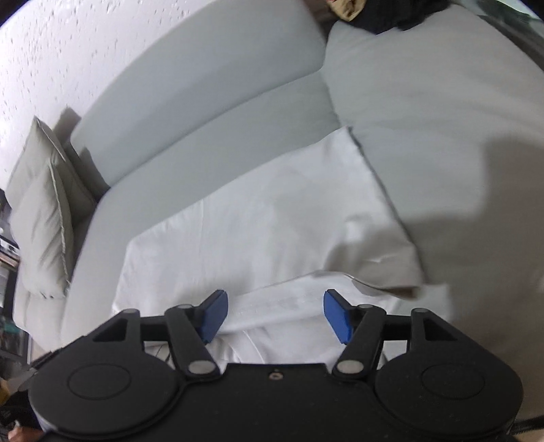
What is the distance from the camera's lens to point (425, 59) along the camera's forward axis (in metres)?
0.21

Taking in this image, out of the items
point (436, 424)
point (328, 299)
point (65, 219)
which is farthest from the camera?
point (65, 219)

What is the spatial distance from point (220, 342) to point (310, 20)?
1.732ft

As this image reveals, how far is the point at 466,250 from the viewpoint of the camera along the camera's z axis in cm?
15.2

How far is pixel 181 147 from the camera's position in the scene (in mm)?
512

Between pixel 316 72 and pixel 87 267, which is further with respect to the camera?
pixel 87 267

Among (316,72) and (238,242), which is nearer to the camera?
(238,242)

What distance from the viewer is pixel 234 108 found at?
18.82 inches

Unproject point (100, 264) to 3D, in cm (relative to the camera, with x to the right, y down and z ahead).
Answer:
(-42.6, 6.2, 50.0)

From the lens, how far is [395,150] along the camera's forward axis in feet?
0.75

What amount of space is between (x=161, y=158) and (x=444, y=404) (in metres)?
0.64

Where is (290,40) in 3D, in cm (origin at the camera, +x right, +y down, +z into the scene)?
(2.3, -37.0, 37.1)

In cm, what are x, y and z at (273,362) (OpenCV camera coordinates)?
(-0.5, 10.8, 20.5)

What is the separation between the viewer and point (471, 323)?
0.433 ft

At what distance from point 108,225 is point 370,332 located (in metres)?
0.68

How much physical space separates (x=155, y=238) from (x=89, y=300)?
277 millimetres

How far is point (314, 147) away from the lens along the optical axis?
12.61 inches

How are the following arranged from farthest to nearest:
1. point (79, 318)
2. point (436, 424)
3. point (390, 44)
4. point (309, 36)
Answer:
1. point (79, 318)
2. point (309, 36)
3. point (390, 44)
4. point (436, 424)

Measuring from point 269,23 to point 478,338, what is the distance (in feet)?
1.80

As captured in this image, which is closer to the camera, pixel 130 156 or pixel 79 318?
pixel 79 318

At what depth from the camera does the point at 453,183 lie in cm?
17.1

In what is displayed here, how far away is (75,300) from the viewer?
20.19 inches

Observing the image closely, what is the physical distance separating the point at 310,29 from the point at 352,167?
0.31 meters
